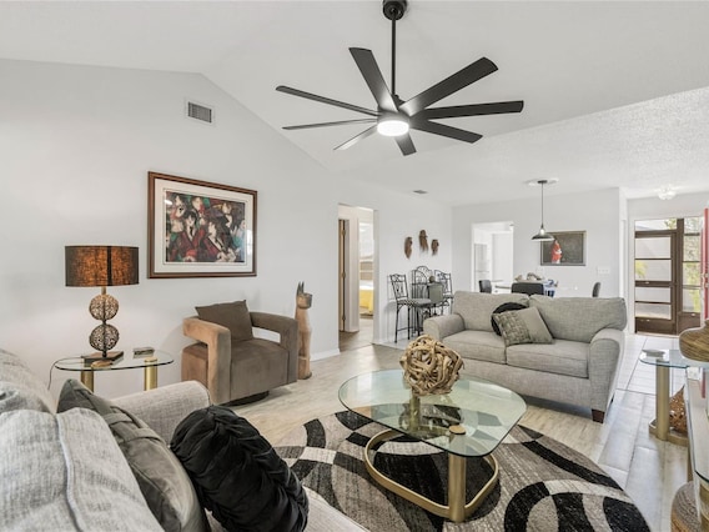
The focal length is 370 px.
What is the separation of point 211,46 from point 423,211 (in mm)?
4641

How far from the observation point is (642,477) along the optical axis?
2.08 m

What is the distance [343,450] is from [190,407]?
43.9 inches

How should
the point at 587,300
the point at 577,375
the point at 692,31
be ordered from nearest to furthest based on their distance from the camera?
the point at 692,31 → the point at 577,375 → the point at 587,300

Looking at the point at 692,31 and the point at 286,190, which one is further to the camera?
the point at 286,190

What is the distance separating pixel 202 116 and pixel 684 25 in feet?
11.9

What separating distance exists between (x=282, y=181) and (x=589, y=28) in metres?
3.02

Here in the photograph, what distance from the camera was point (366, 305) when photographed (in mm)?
8622

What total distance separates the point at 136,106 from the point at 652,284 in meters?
8.05

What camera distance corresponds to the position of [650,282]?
655cm

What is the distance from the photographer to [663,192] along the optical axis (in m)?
5.81

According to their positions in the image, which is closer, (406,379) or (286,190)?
(406,379)

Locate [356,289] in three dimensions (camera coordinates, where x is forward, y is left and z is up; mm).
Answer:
(6747, -29, -424)

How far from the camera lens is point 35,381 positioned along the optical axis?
3.68ft

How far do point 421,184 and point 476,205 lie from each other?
2258 mm

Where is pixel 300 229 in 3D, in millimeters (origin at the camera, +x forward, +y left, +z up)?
(4409, 657, 444)

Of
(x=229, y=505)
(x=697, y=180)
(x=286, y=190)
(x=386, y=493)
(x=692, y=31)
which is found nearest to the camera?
(x=229, y=505)

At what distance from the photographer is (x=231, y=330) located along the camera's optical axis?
3.36 meters

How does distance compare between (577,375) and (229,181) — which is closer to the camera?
(577,375)

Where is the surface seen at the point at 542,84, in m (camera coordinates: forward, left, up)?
(2.80, -1.42, 1.38)

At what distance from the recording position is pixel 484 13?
2.31 meters

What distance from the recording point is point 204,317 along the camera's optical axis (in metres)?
3.28

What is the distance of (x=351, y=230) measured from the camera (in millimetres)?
6726
